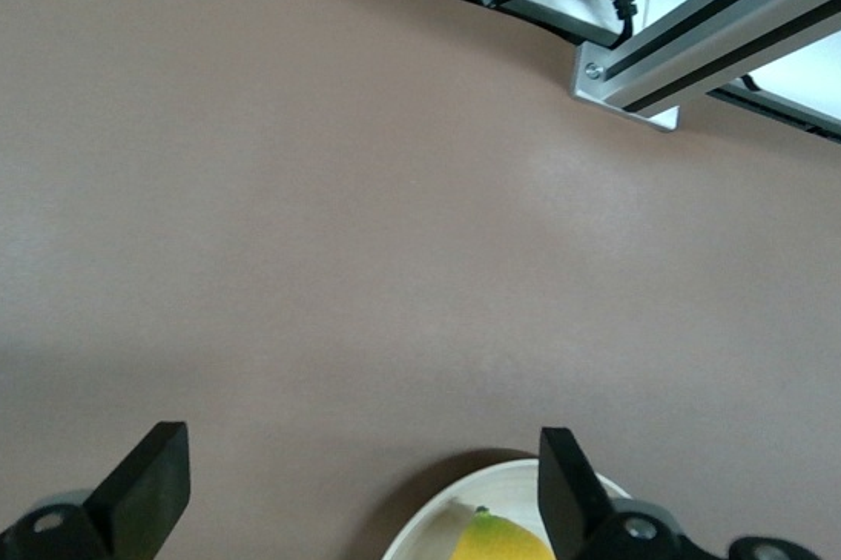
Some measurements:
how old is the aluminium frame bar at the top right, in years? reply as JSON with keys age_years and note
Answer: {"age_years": null, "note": "can't tell the bar's age from a photo"}
Compare the lemon @ 498,559 and the metal bracket @ 626,102: which is nearer the fingertips?
Answer: the lemon
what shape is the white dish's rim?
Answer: Round, curved
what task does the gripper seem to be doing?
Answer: Picking or placing a yellow fruit
